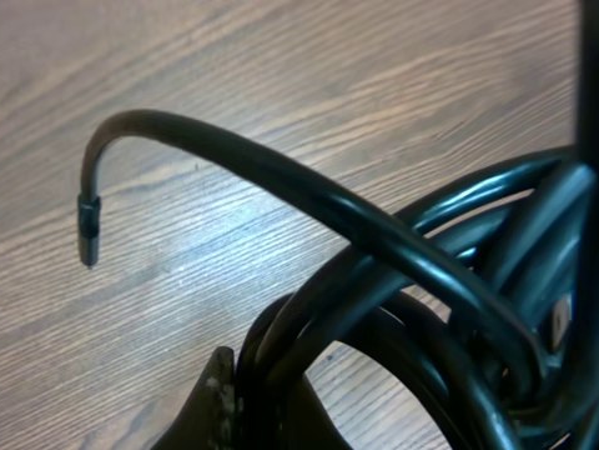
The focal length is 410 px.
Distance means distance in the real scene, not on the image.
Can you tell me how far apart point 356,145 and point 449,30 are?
162 mm

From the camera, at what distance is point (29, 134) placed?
311 mm

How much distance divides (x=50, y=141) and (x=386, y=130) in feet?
0.940

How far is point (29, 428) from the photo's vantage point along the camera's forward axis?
267 millimetres

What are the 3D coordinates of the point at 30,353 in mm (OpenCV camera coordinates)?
(-196, 93, 277)

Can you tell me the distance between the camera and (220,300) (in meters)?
0.312

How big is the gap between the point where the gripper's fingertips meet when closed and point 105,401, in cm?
24.5

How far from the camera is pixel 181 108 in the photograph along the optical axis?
340 mm

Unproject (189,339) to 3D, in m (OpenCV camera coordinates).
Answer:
(-0.084, 0.086, 0.301)

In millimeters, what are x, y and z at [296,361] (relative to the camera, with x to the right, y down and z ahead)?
(-1, 27, 80)

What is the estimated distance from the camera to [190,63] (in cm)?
35.1

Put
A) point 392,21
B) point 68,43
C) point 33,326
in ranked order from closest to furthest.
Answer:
point 33,326, point 68,43, point 392,21

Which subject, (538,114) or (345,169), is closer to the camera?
(345,169)

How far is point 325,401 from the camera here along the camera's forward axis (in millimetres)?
310

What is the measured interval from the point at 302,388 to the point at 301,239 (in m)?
0.262

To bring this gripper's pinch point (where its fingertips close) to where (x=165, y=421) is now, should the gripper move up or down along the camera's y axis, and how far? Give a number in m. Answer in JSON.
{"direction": "down", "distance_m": 0.109}

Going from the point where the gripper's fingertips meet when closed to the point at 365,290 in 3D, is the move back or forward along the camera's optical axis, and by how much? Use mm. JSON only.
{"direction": "back", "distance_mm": 18}

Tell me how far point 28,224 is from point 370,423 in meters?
0.304

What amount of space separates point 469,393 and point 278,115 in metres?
0.305

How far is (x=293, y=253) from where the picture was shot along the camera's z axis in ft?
1.086

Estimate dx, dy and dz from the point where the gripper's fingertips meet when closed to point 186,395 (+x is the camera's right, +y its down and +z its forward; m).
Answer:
(-0.074, 0.092, 0.197)

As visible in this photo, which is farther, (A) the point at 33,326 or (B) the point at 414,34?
(B) the point at 414,34

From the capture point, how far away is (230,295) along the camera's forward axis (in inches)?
12.35

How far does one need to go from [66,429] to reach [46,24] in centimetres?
33.2

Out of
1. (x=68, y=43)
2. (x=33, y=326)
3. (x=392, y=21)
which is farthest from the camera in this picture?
(x=392, y=21)

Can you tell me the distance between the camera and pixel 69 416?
0.273 meters

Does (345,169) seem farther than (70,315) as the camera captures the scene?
Yes
